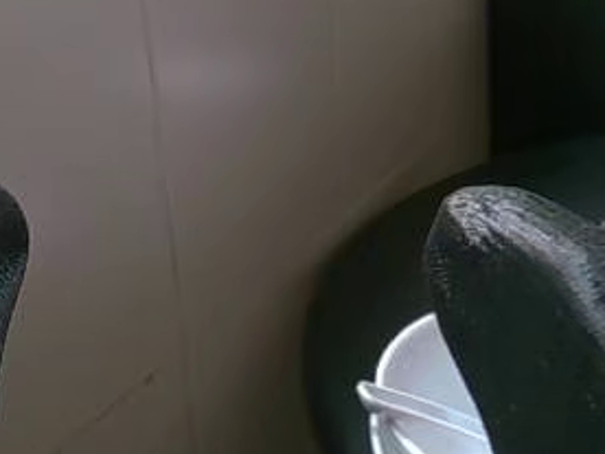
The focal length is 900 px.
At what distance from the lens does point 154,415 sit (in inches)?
17.24

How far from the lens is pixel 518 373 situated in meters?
0.088

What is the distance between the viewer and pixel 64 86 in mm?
347

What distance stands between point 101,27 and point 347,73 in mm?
253

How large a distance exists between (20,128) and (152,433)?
7.04 inches

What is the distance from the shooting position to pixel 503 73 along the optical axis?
89.1 centimetres

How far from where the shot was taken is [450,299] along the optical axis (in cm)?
10.2

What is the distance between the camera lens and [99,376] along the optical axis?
0.395 metres

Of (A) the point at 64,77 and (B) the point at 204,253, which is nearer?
(A) the point at 64,77

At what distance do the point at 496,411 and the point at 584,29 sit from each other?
0.819 m

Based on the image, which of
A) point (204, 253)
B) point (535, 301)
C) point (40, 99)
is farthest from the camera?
point (204, 253)

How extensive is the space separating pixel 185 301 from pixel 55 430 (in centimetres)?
9.8

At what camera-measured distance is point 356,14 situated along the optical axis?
59.1 cm

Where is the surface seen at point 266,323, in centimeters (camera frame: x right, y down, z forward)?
(-2.2, 5.4, 51.9)

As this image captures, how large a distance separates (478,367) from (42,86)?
273mm

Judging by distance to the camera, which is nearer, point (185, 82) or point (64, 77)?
point (64, 77)

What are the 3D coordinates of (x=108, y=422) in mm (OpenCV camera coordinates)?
(-88, 88, 407)

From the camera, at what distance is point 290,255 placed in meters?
0.535

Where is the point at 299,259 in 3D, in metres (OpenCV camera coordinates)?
(-0.003, 0.019, 0.545)

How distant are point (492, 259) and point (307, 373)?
14.21 inches

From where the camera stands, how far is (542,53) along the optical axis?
872mm

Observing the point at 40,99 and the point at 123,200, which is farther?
the point at 123,200

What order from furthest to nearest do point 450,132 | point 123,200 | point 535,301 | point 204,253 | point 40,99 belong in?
point 450,132, point 204,253, point 123,200, point 40,99, point 535,301
